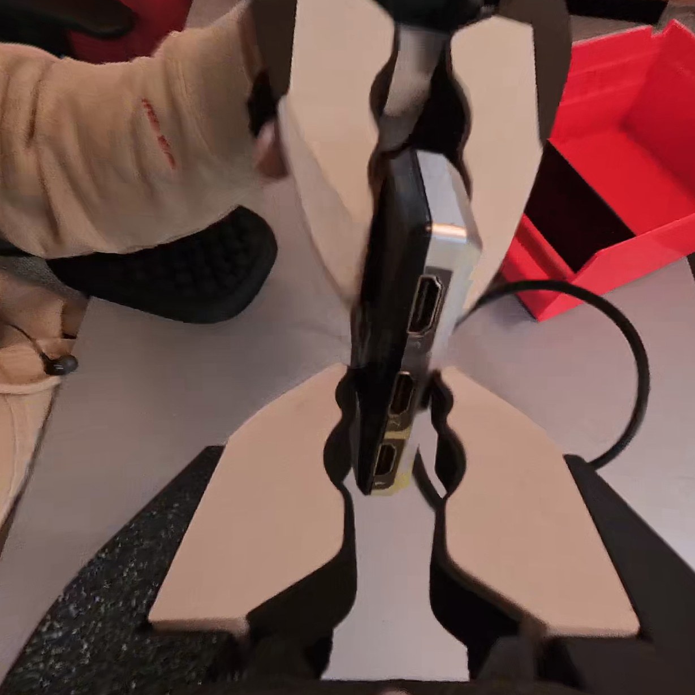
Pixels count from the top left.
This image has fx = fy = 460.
If you stretched a string from point x=504, y=35 straight to point x=83, y=575, how long would it be? In m, please.
=> 0.17 m.
Which one is farther, camera-wise: point x=74, y=546 or point x=37, y=34?
=> Point x=37, y=34.
Can you tell me whether point x=83, y=575 or point x=504, y=35 is closer to the camera?
=> Point x=83, y=575.
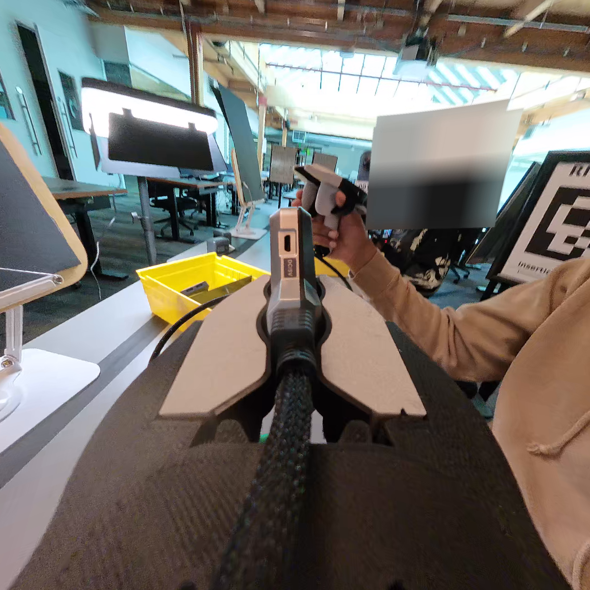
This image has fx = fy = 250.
If you stretched a string from point x=82, y=113 straight to point x=559, y=502, how long would it be? In m, please.
=> 0.92 m.
Which one is farther, camera-wise: point x=82, y=113 or point x=133, y=73?
=> Point x=133, y=73.
Can you tell me whether point x=529, y=349 or point x=196, y=38 is closer to the camera?
=> Point x=529, y=349.
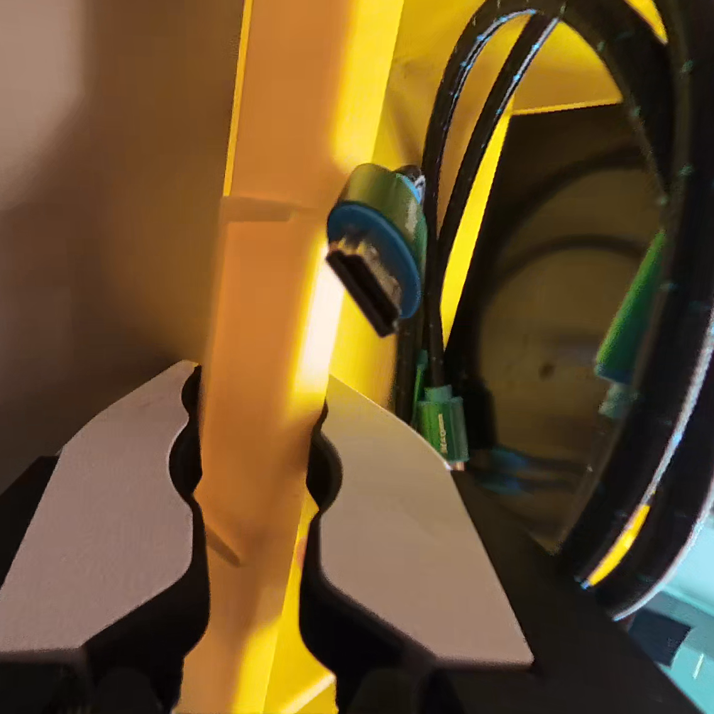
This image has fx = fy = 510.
If you stretched a string from point x=627, y=140 straight to point x=503, y=439, how long would it be? In m, please.
=> 0.11 m.
Which one is farther, camera-wise: point x=245, y=334 or point x=586, y=308?
=> Point x=586, y=308.
Can you tell me whether point x=627, y=140 or point x=503, y=439 is closer to the camera?
=> Point x=627, y=140.
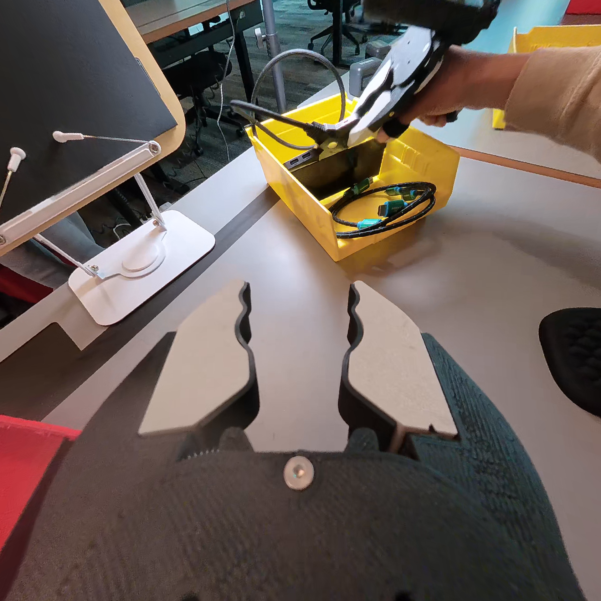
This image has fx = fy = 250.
If you stretched a string from point x=271, y=10 straight to point x=546, y=439, how long would it be? In m, please.
=> 0.84 m.
Which one is farther, camera-wise: point x=271, y=10 or point x=114, y=36?
=> Point x=271, y=10.
Can you tell me whether point x=454, y=345 or point x=17, y=351 is closer to the camera?
=> Point x=454, y=345.
